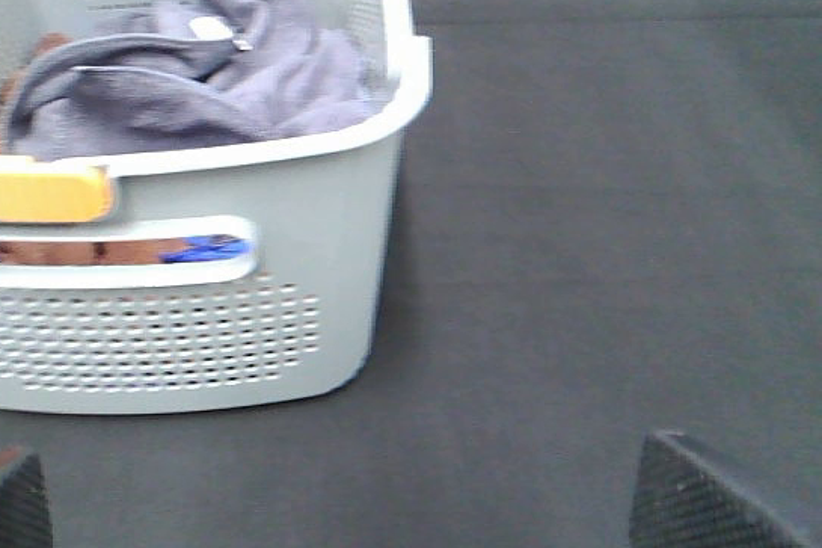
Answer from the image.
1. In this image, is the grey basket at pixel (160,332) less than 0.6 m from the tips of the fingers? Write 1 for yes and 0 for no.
1
